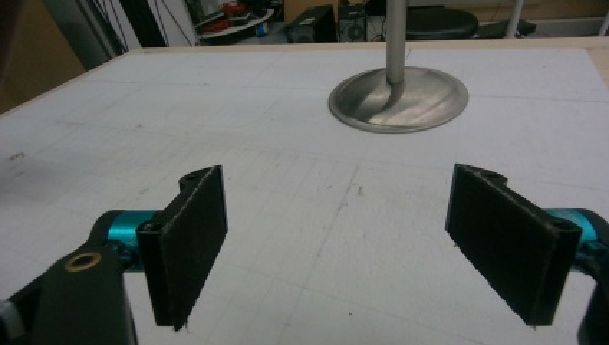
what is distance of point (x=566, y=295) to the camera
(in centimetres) About 16.2cm.
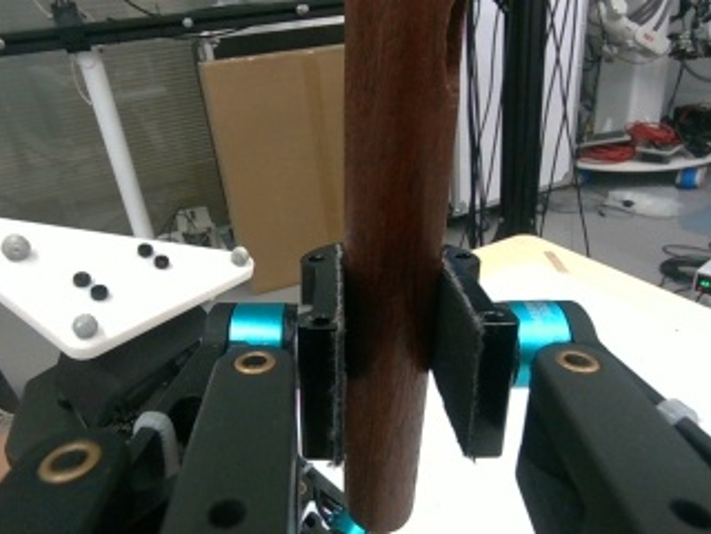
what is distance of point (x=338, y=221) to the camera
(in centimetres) About 200.6cm.
